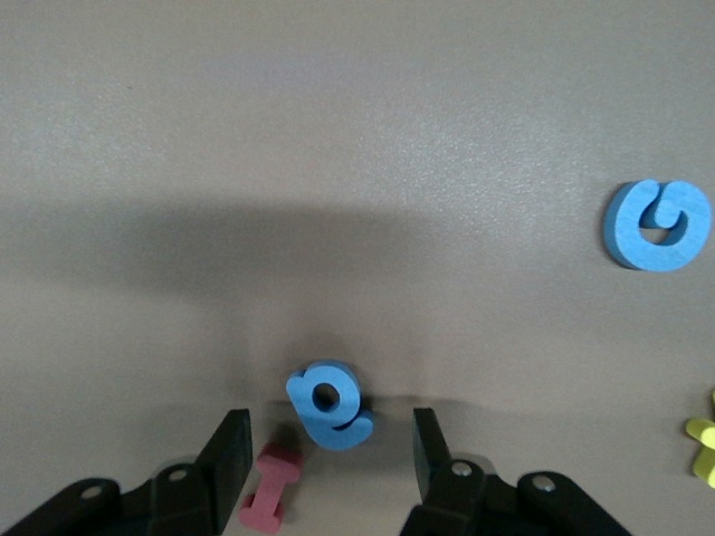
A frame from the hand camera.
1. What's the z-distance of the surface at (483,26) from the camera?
14.2 cm.
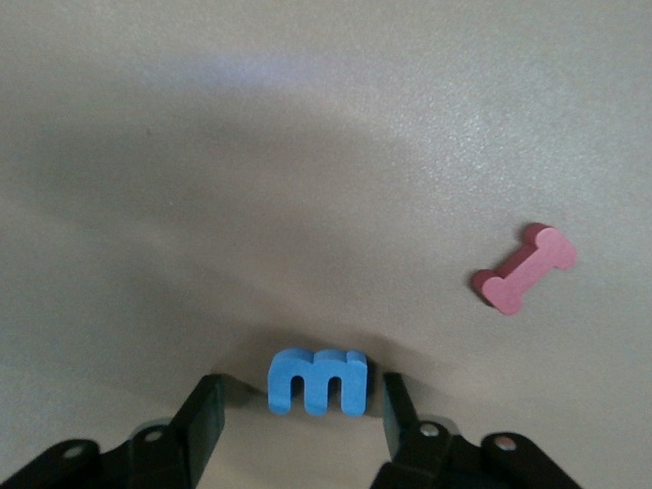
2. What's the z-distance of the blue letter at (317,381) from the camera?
14.2 cm.
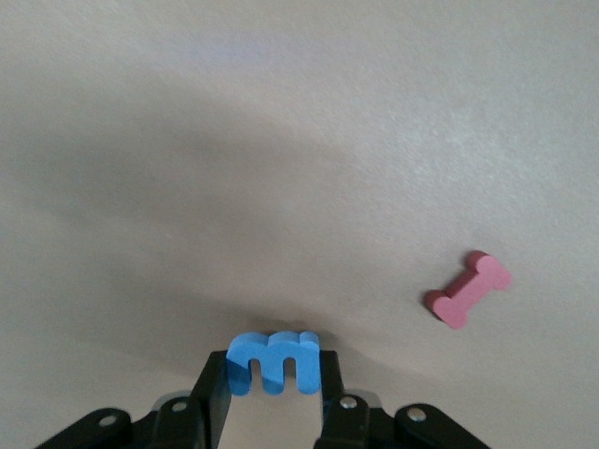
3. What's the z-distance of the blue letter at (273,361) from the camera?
14.5 cm.
